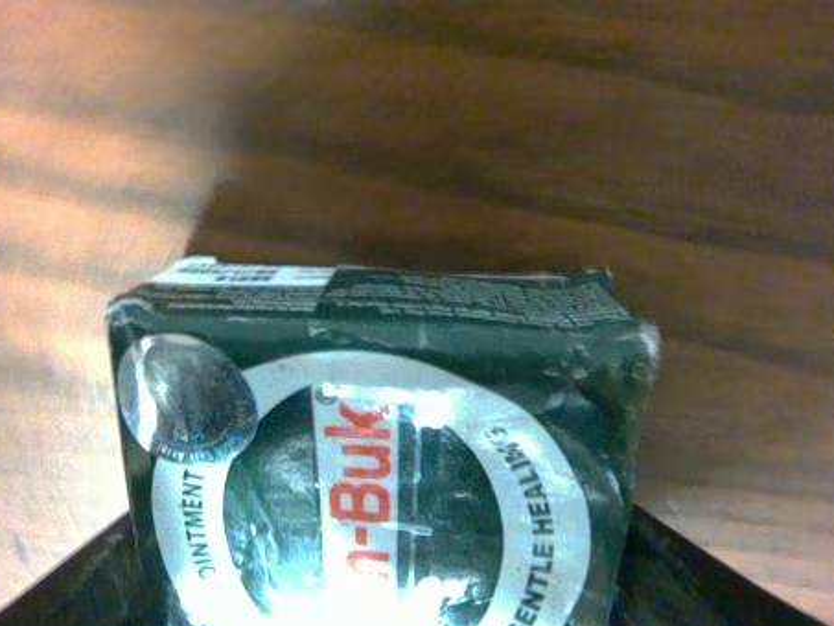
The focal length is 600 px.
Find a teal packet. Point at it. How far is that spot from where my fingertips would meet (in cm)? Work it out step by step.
Where the fingertips would meet: at (354, 548), depth ≈ 9.5 cm
Teal packet: at (380, 415), depth ≈ 6.5 cm
Ahead = object depth - fingertip depth = 6.5 - 9.5 = -3.0 cm
Right of the fingertips ≈ 0.3 cm
Down from the fingertips ≈ -2.5 cm
Straight-line distance = √(ahead² + right² + down²) = √((-3.0)² + 0.3² + (-2.5)²) = 3.9 cm
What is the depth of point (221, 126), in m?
0.084
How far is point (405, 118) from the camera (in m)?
0.081
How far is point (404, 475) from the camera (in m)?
0.067
